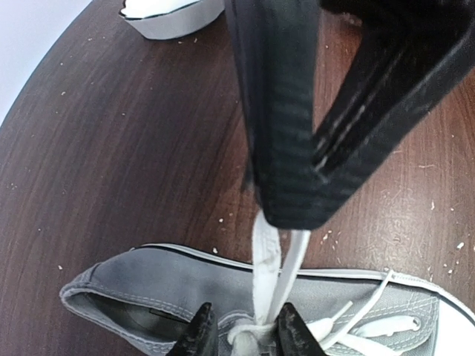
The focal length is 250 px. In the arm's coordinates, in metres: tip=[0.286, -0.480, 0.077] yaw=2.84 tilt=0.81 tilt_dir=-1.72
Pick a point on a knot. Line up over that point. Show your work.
Knot: pixel (246, 335)
Where the gripper would land: (246, 315)
Gap right in the picture ≈ 0.002 m
Gap up in the picture ≈ -0.006 m
Picture right, in the arm's axes = (cos(yaw), sin(yaw)) = (cos(2.84), sin(2.84)) = (-0.955, 0.297)
Picture up, in the arm's axes = (-sin(yaw), cos(yaw)) = (-0.297, -0.955)
Move = gap right · picture right + gap up · picture up = 0.002 · (-0.955, 0.297) + (-0.006) · (-0.297, -0.955) = (0.000, 0.006) m
Target = tip + move = (0.286, -0.480) + (0.000, 0.006) = (0.286, -0.474) m
Length of the move = √(0.000² + 0.006²) = 0.006 m
Already lined up (within 0.02 m)? 0.006 < 0.02, so yes
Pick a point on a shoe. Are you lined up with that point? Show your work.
Shoe: pixel (162, 18)
Where the gripper would land: (246, 315)
Gap right in the picture ≈ -0.092 m
Gap up in the picture ≈ 0.256 m
Picture right, in the arm's axes = (cos(yaw), sin(yaw)) = (cos(2.84), sin(2.84)) = (-0.955, 0.297)
Picture up, in the arm's axes = (-sin(yaw), cos(yaw)) = (-0.297, -0.955)
Move = gap right · picture right + gap up · picture up = -0.092 · (-0.955, 0.297) + 0.256 · (-0.297, -0.955) = (0.012, -0.272) m
Target = tip + move = (0.286, -0.480) + (0.012, -0.272) = (0.298, -0.752) m
Length of the move = √(0.012² + (-0.272)²) = 0.272 m
Lined up (within 0.02 m)? 0.272 ≥ 0.02, so no
